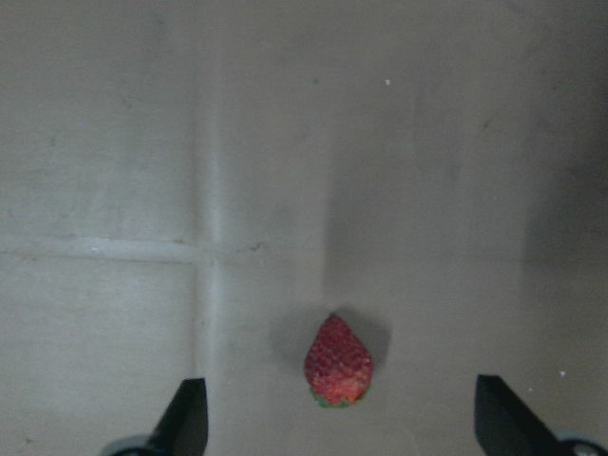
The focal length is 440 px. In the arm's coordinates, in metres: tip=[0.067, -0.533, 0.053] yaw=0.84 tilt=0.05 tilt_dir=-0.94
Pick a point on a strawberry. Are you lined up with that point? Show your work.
Strawberry: at (338, 366)
Spot straight below the gripper: (334, 348)
Gap right in the picture: about 0.001 m
Gap up in the picture: about -0.006 m
Picture right, in the arm's axes = (cos(yaw), sin(yaw)) = (cos(0.84), sin(0.84)) = (0.667, 0.745)
Picture up, in the arm's axes = (-sin(yaw), cos(yaw)) = (-0.745, 0.667)
Move = gap right * picture right + gap up * picture up = 0.001 * (0.667, 0.745) + (-0.006) * (-0.745, 0.667) = (0.005, -0.003) m
New position = tip + move = (0.067, -0.533) + (0.005, -0.003) = (0.072, -0.536) m
Length of the move = sqrt(0.005^2 + (-0.003)^2) = 0.006 m
Lined up (within 0.02 m)? 0.006 < 0.02, so yes
